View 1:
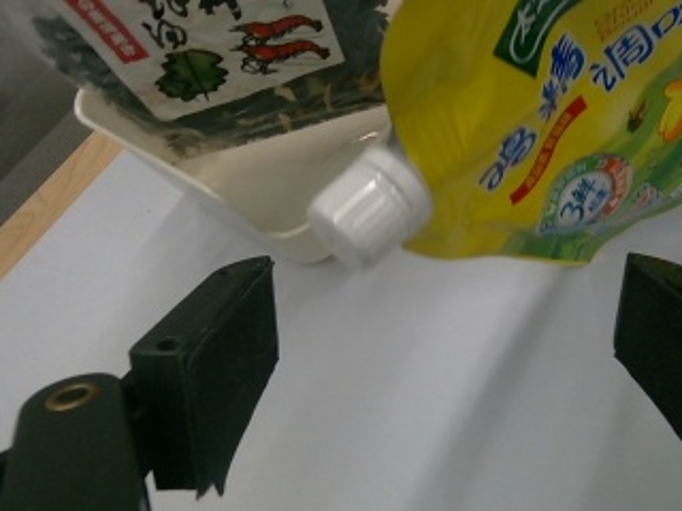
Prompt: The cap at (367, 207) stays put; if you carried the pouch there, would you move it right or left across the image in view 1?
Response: left

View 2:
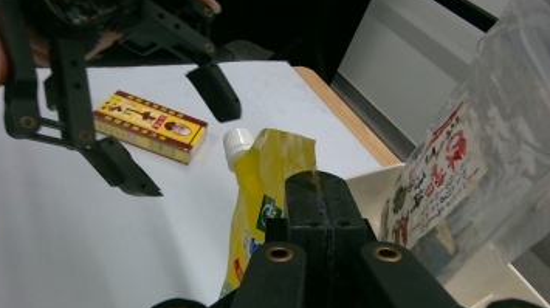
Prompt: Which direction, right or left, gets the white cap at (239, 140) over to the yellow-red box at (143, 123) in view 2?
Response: left

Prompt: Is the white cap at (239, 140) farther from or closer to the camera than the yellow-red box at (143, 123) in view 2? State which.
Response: closer

